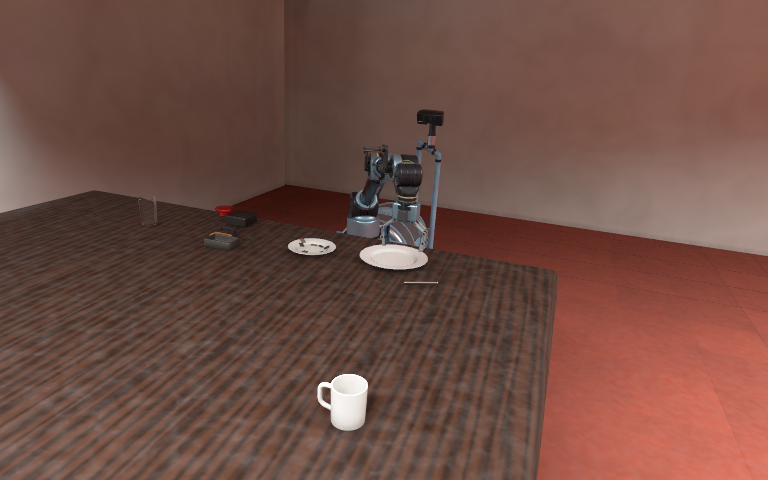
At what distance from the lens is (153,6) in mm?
4075

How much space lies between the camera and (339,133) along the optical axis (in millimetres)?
6069

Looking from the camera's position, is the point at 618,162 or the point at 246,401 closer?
the point at 246,401

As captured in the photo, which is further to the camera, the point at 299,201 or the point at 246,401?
the point at 299,201

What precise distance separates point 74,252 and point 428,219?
12.434 ft

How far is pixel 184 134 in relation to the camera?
4636 millimetres

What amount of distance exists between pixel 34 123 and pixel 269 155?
284.7cm

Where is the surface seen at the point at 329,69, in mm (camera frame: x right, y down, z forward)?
(-610, -1908, 5888)

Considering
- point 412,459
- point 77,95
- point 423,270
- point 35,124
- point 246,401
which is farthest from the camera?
point 77,95

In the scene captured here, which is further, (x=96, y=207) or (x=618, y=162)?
(x=618, y=162)

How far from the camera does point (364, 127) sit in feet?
19.50

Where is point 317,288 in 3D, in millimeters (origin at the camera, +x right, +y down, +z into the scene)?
(-234, 171, 1852)

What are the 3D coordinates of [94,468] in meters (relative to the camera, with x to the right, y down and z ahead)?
(-0.557, 0.439, 1.012)

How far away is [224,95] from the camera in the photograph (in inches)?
199.72

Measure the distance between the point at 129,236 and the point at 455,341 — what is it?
1493 mm

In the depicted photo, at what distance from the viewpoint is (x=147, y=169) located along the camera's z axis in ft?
14.08

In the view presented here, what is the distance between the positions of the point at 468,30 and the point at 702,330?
11.460ft

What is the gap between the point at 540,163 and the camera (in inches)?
213.10

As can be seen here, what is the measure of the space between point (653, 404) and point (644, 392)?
9.9 centimetres

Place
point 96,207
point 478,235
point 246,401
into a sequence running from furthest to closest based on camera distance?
point 478,235 → point 96,207 → point 246,401

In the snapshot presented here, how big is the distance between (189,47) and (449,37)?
2.52m

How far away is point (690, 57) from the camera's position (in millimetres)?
4714

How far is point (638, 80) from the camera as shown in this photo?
4.90 meters
